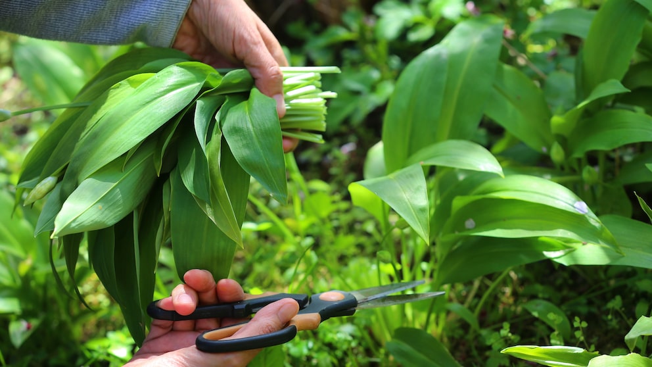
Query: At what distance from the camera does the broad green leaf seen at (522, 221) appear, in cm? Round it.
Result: 63 centimeters
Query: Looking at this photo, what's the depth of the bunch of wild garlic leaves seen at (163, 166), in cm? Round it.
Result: 63 centimeters
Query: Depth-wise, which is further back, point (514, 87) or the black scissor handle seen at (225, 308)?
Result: point (514, 87)
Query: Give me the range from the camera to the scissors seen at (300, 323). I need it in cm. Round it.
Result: 57 centimeters
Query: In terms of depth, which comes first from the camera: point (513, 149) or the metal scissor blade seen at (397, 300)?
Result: the metal scissor blade seen at (397, 300)
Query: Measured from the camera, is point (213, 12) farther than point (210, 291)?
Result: yes
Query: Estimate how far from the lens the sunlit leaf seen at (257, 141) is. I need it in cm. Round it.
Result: 59 centimeters
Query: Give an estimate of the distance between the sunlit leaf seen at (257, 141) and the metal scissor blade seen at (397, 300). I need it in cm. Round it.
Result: 15 centimeters
